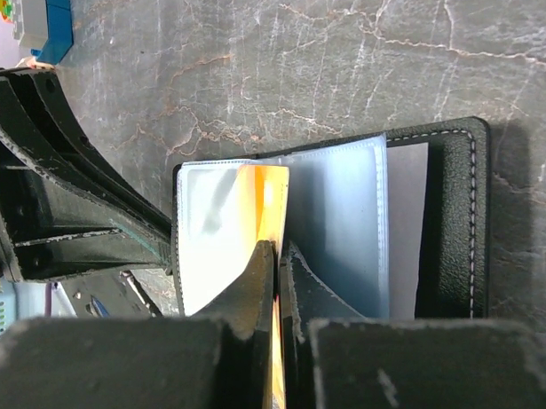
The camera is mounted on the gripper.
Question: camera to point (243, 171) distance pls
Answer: Depth: 0.168 metres.

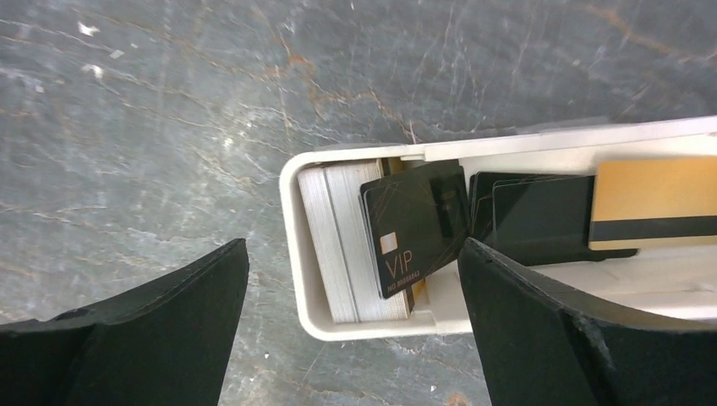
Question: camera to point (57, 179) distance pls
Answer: Depth: 0.248 metres.

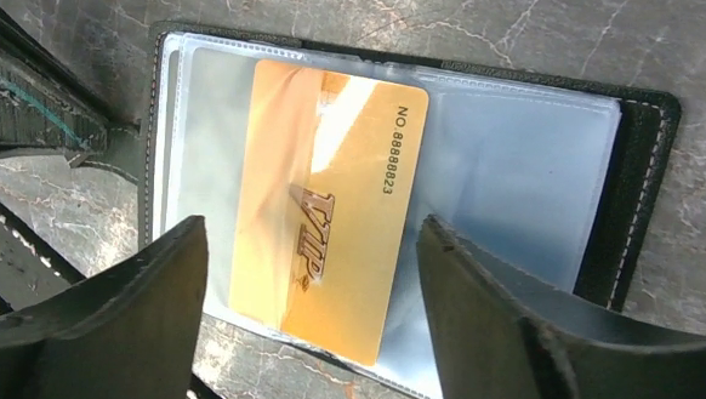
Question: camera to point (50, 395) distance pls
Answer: Depth: 0.061 metres.

